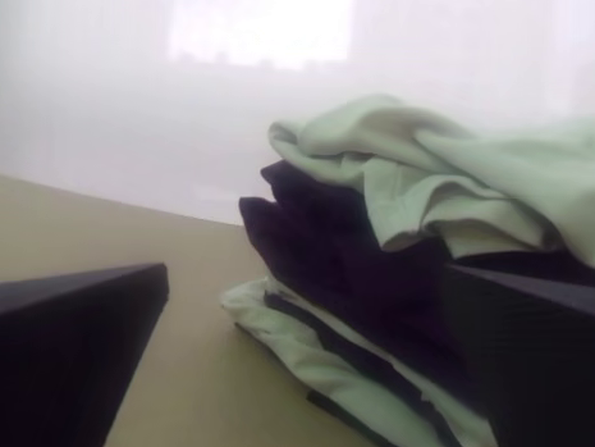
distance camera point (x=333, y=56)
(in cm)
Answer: about 61.1cm
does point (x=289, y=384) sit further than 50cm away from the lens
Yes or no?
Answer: no
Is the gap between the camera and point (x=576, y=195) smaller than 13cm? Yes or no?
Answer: no
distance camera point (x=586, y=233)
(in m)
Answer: about 0.163m
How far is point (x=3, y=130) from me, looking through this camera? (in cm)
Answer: about 74.5cm
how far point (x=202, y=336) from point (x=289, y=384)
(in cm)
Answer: about 8.5cm
